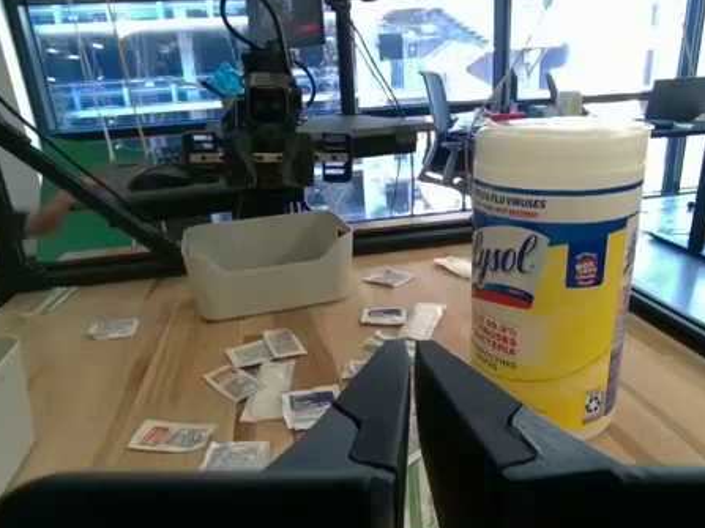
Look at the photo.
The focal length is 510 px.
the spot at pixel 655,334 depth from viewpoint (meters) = 0.491
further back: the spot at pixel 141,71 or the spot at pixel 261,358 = spot at pixel 141,71
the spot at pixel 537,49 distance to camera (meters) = 3.490
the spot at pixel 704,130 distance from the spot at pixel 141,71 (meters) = 3.387
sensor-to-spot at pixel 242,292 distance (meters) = 0.572
